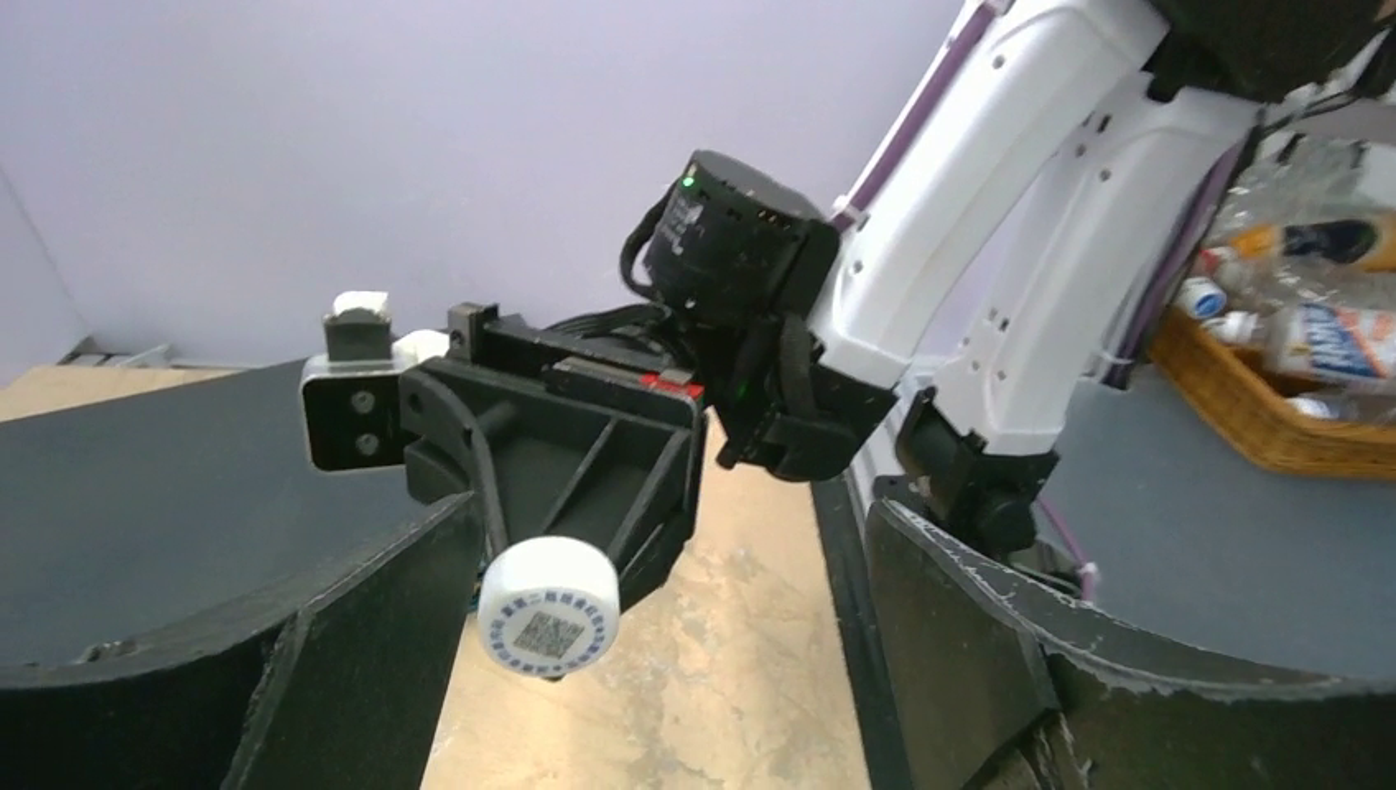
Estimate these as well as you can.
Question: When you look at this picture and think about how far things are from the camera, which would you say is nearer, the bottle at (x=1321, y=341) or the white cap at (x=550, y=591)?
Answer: white cap

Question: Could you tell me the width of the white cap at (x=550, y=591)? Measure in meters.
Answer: 0.028

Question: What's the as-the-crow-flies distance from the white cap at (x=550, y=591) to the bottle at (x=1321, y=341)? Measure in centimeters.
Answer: 74.1

